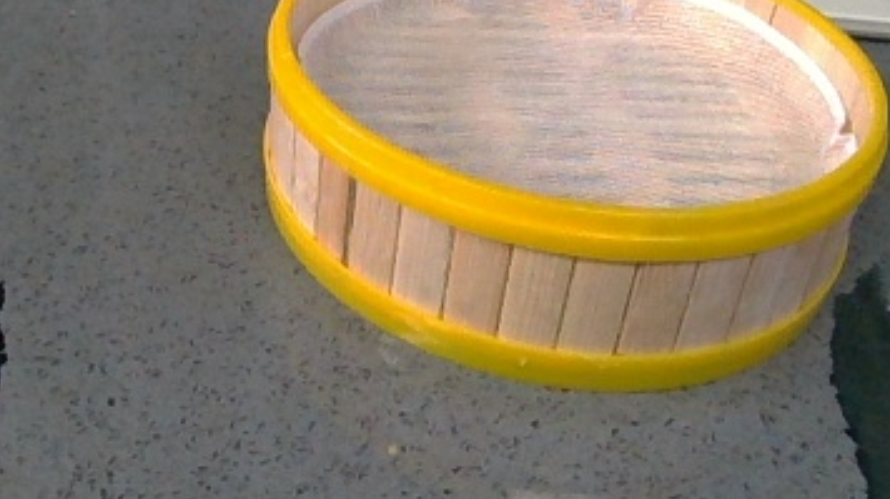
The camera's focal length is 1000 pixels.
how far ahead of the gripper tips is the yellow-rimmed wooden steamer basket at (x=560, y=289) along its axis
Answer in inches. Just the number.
5.6
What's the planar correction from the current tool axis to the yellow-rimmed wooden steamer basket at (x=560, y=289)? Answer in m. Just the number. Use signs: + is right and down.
+0.060, +0.113
